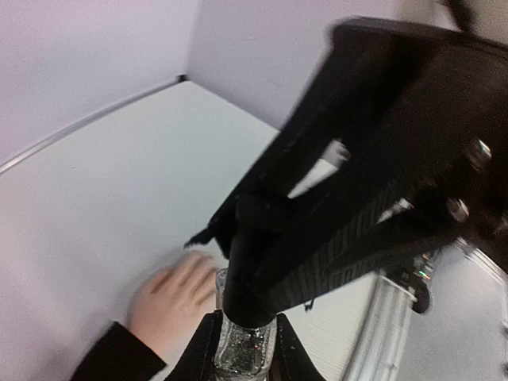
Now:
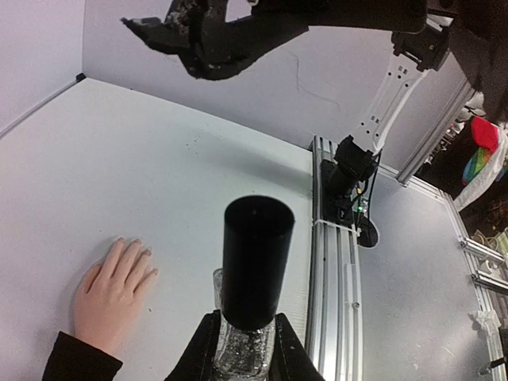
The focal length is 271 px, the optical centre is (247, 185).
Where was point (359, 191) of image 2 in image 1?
[424, 256]
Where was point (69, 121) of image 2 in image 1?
[165, 121]
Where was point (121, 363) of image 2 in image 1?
[164, 364]
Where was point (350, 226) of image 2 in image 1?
[407, 288]
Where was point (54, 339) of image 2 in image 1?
[107, 326]
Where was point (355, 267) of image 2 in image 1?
[401, 330]
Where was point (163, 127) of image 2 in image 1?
[256, 149]
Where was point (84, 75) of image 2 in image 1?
[185, 77]
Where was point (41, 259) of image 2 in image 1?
[113, 248]
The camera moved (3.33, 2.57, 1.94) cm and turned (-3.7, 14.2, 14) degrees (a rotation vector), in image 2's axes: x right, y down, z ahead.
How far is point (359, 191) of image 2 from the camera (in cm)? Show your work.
Match in image 1: (424, 256)
Lens distortion: too large to triangulate
Depth ≈ 57.6 cm
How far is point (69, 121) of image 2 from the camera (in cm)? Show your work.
Match in image 1: (165, 121)
Lens distortion: too large to triangulate
Depth ≈ 52.7 cm
